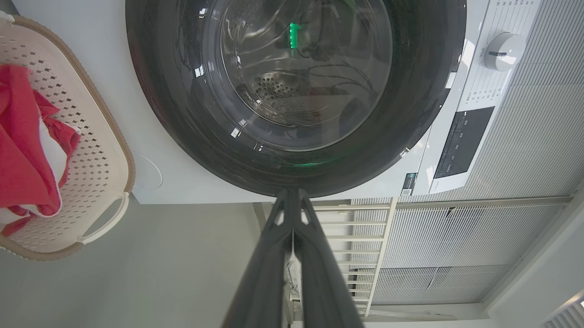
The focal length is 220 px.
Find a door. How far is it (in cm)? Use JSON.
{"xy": [410, 118], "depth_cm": 34.3}
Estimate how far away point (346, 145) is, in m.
0.386
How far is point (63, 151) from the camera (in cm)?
30.0
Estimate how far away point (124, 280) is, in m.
0.493
